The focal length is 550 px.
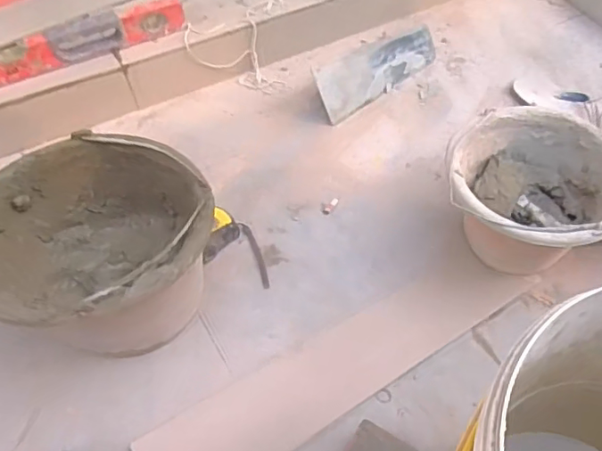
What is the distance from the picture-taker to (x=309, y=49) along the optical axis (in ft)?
3.747

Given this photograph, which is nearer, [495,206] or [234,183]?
[495,206]

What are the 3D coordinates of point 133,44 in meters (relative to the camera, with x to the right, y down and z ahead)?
(-0.279, -0.310, 1.021)

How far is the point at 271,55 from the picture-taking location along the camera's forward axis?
111.3cm

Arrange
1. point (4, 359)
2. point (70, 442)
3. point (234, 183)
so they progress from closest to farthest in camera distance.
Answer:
point (70, 442)
point (4, 359)
point (234, 183)

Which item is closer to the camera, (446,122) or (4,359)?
(4,359)

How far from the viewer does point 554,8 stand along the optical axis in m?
1.183

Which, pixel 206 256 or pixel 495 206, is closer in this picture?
pixel 495 206

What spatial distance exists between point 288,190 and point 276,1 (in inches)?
15.33

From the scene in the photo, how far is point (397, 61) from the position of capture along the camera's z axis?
106.6 cm

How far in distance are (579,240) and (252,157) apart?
0.566m

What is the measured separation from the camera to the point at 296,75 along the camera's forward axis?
1112 mm

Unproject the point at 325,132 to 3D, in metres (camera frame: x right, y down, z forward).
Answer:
(0.048, -0.167, 1.007)

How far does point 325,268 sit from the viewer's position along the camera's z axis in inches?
33.36

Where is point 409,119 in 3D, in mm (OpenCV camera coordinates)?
(206, -197, 1019)

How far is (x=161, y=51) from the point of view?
103.5cm

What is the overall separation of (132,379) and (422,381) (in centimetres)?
38.5

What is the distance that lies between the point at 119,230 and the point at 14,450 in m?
0.304

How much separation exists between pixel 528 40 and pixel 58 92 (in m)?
0.905

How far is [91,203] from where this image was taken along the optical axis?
827mm

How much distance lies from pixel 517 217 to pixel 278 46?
1.928ft

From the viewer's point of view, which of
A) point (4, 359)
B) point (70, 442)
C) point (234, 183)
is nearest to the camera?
point (70, 442)

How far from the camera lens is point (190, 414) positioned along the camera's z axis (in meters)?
0.738
